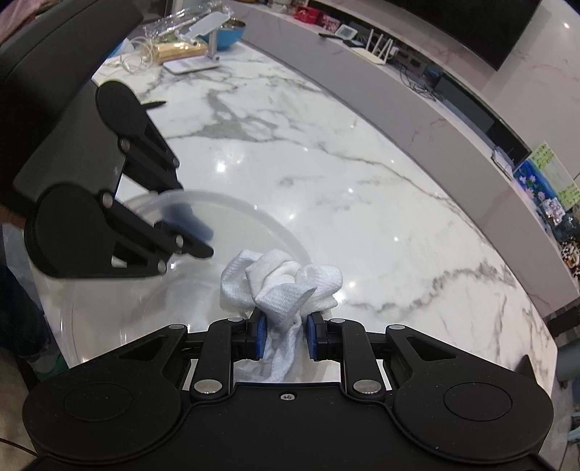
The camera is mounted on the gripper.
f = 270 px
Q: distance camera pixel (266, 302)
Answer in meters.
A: Around 0.113 m.
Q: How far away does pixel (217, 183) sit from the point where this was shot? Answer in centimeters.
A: Its depth is about 29.0 cm.
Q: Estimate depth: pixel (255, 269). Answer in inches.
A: Approximately 5.0 in.
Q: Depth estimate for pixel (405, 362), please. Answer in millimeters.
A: It's 67 mm away.
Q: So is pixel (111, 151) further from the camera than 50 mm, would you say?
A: Yes.
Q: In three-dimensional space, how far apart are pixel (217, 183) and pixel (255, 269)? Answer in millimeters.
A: I'd say 192 mm.
